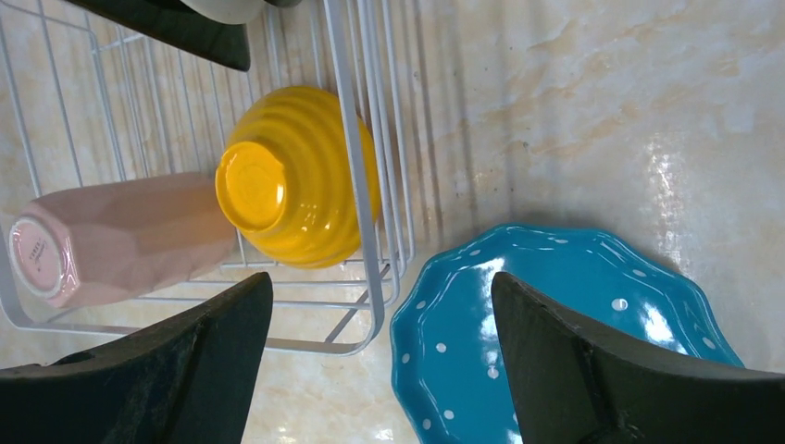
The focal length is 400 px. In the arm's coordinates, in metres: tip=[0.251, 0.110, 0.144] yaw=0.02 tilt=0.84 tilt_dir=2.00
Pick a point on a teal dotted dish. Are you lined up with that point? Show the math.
Teal dotted dish: at (579, 264)
Where the gripper would land if lowered vertically: (463, 234)
Offset right in the picture ≈ 0.071 m
Offset up in the picture ≈ -0.011 m
Picture right, in the arm's axes = (cos(yaw), sin(yaw)) = (cos(0.02), sin(0.02)) = (1.000, 0.020)
Picture up, in the arm's axes = (-sin(yaw), cos(yaw)) = (-0.020, 1.000)
Move = offset right * picture right + offset up * picture up = 0.071 * (1.000, 0.020) + (-0.011) * (-0.020, 1.000) = (0.071, -0.010) m
Target = tip + move = (0.251, 0.110) + (0.071, -0.010) = (0.322, 0.100) m
Length of the move = sqrt(0.071^2 + (-0.010)^2) = 0.072 m
Lined up (within 0.02 m)? 0.072 >= 0.02, so no
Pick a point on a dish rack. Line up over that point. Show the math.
Dish rack: at (126, 120)
Where the gripper would land if lowered vertically: (463, 234)
Offset right in the picture ≈ -0.322 m
Offset up in the picture ≈ 0.088 m
Picture right, in the arm's axes = (cos(yaw), sin(yaw)) = (cos(0.02), sin(0.02)) = (1.000, 0.020)
Picture up, in the arm's axes = (-sin(yaw), cos(yaw)) = (-0.020, 1.000)
Move = offset right * picture right + offset up * picture up = -0.322 * (1.000, 0.020) + 0.088 * (-0.020, 1.000) = (-0.324, 0.082) m
Target = tip + move = (0.251, 0.110) + (-0.324, 0.082) = (-0.073, 0.192) m
Length of the move = sqrt((-0.324)^2 + 0.082^2) = 0.334 m
Lined up to begin with (within 0.02 m)? 0.334 >= 0.02, so no
